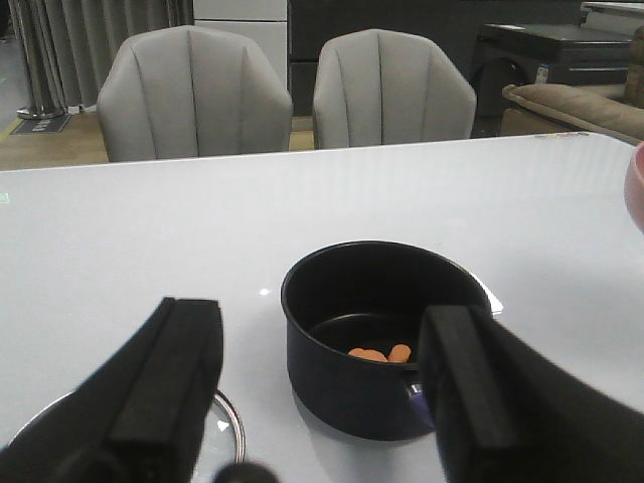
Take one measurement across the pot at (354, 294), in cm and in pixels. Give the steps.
True size ≈ 17.2 cm
Edge pixels: (323, 421), (412, 247)
Size in the image = √((412 − 323)² + (421 − 247)²) = 195 px
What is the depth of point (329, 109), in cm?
129.8
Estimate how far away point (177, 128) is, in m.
1.32
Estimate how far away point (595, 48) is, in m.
1.95
